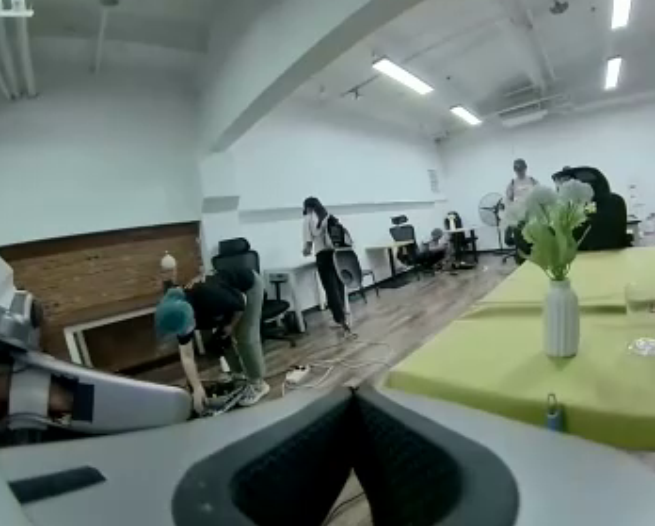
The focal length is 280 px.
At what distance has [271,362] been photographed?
2514mm

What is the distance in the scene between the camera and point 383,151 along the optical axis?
15.990 feet

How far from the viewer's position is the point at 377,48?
3.069 meters

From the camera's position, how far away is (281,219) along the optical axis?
359.0 centimetres

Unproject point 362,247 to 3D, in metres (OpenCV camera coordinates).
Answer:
(0.569, -0.247, 4.615)

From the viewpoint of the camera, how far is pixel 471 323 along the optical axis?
1.993 feet

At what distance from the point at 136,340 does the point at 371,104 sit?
4.774 metres

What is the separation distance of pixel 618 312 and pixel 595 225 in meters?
0.914

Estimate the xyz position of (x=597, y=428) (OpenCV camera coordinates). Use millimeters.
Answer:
(317, 206, 228)

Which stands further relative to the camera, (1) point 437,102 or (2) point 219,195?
(1) point 437,102

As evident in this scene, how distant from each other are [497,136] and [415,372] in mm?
6295

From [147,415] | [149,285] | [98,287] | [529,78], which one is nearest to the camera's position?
[147,415]

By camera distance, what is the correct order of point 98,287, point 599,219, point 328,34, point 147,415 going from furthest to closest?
point 98,287 > point 328,34 > point 599,219 > point 147,415

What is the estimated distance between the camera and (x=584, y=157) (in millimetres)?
3771

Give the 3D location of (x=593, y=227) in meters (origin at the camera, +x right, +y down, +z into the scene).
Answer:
(1.252, -0.158, 1.010)

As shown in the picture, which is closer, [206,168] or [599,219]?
[599,219]

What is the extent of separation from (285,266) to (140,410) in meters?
3.496

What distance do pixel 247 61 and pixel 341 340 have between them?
104.41 inches

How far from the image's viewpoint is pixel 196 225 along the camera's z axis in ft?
10.000

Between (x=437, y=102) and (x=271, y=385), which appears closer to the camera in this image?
(x=271, y=385)

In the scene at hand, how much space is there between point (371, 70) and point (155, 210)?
10.639 ft

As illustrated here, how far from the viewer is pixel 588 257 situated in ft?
3.008

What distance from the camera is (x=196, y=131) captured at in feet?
9.497
